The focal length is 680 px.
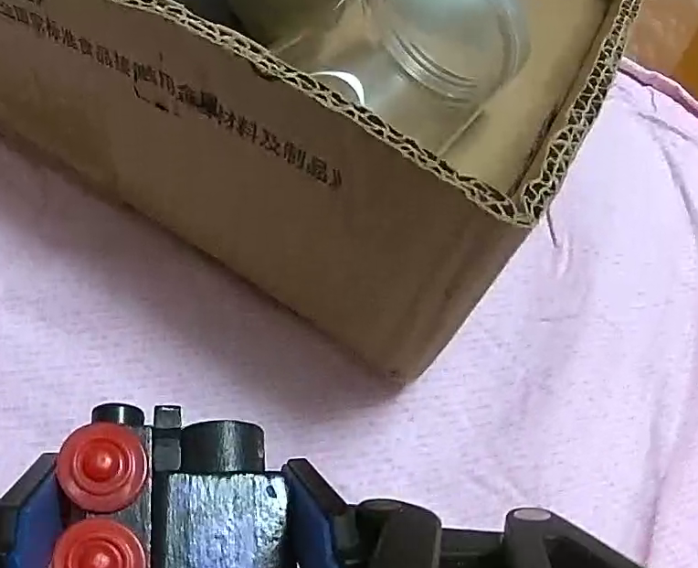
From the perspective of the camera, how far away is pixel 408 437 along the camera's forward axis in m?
0.18

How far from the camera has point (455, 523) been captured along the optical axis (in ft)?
0.55

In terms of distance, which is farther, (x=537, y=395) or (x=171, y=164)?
(x=537, y=395)

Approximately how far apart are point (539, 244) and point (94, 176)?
0.473 ft

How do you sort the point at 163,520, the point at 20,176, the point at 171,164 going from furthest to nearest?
the point at 20,176
the point at 171,164
the point at 163,520

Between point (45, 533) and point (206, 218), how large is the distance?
0.300ft

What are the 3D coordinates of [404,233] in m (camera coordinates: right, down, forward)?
(0.011, -0.010, 0.136)

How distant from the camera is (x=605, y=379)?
201 millimetres

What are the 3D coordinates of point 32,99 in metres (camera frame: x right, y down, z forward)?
(-0.087, -0.054, 0.172)

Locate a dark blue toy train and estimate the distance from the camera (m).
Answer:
[191,530], 0.118 m

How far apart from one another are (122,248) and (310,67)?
0.09 metres

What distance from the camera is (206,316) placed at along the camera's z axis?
7.17 inches

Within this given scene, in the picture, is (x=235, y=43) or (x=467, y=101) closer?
(x=235, y=43)

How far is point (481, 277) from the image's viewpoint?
135 mm

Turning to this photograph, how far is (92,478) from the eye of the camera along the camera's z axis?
0.375 ft

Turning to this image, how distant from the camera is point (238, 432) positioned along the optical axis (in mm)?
130

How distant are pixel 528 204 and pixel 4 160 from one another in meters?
0.16

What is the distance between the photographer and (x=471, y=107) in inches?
8.24
